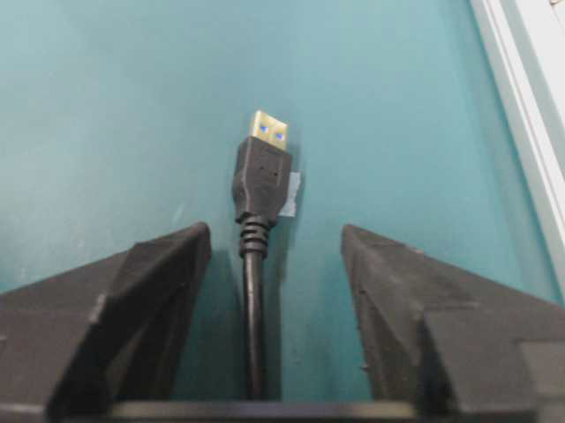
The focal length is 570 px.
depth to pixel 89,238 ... 0.14 m
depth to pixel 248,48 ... 0.18 m
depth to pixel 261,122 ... 0.17 m
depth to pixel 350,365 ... 0.14 m
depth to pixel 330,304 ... 0.14 m
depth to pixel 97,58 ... 0.17 m
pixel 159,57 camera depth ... 0.17 m
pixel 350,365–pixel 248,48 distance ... 0.10 m
